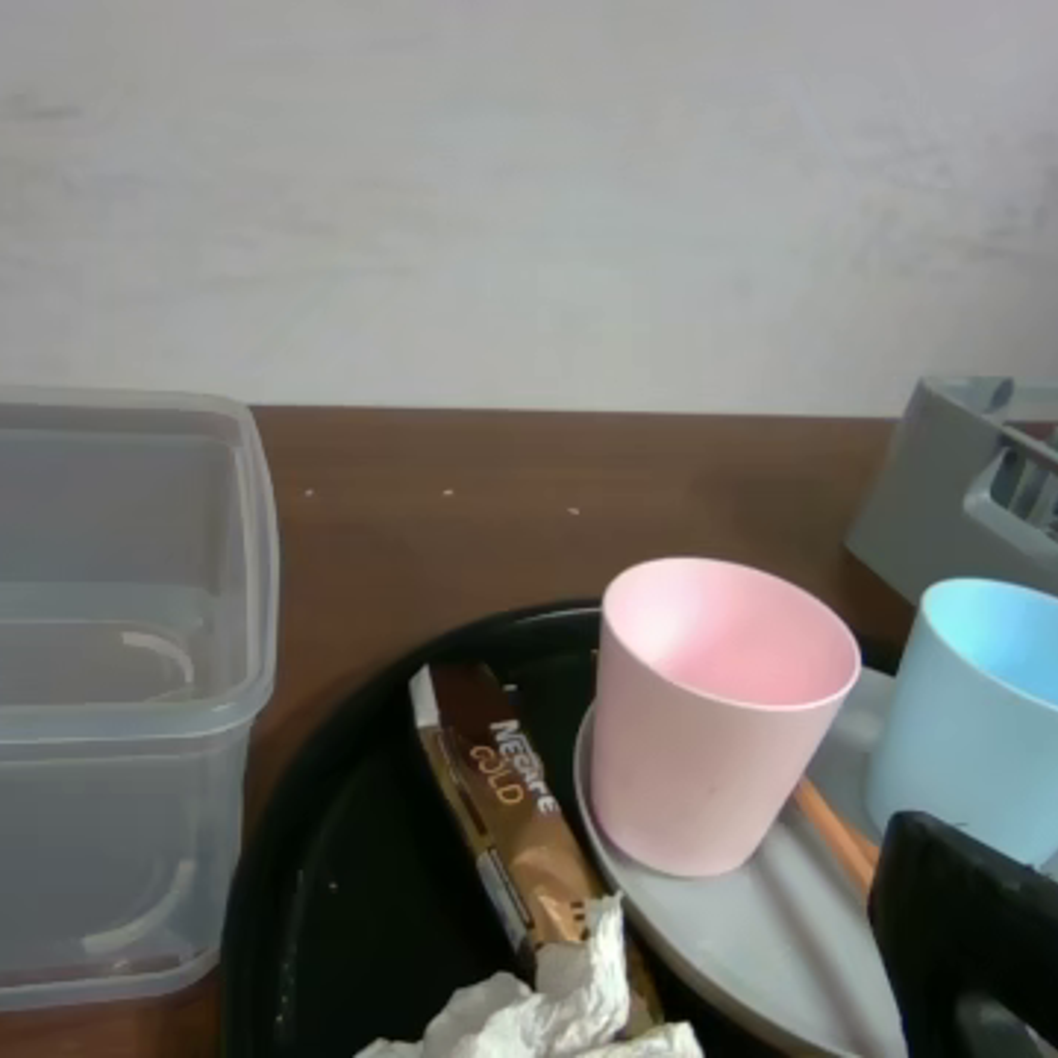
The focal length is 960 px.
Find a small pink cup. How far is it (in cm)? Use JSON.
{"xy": [730, 650], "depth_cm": 32.4}
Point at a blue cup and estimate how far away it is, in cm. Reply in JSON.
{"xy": [1044, 745], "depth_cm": 27.9}
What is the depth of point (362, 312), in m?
0.612
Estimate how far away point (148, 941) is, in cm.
26.0
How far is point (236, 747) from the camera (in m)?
0.221
